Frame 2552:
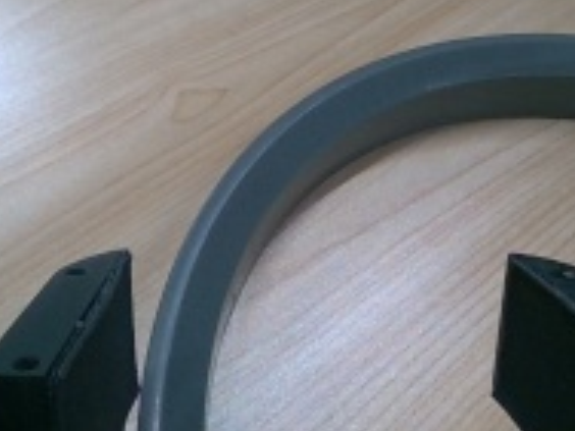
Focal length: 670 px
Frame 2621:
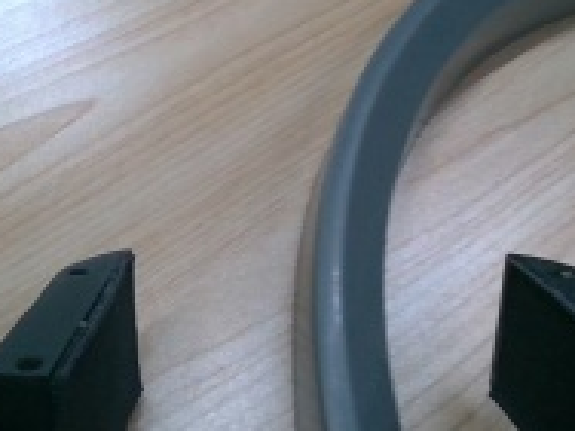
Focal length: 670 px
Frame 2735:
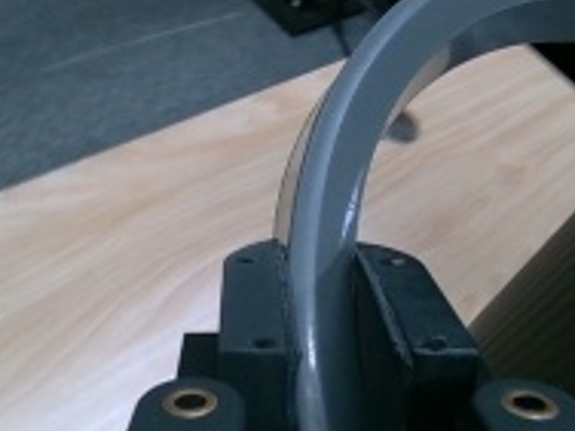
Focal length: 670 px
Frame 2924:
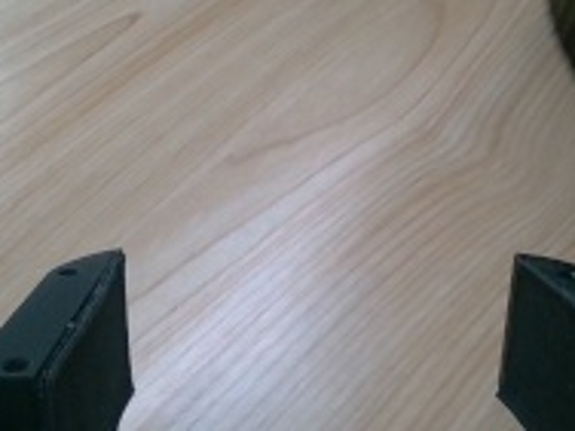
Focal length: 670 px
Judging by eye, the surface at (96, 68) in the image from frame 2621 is 14.8 cm from the camera.
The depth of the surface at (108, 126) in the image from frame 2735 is 137.9 cm.
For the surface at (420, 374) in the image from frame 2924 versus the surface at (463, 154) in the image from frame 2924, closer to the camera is the surface at (420, 374) in the image from frame 2924.
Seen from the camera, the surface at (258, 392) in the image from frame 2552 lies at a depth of 14.4 cm.
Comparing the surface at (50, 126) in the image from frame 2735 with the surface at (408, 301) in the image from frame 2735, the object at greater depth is the surface at (50, 126) in the image from frame 2735.
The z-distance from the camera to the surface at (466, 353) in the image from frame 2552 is 15.8 cm.
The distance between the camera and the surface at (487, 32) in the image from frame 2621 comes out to 15.1 cm.
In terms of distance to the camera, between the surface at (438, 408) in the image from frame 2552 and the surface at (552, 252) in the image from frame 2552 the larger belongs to the surface at (552, 252) in the image from frame 2552.
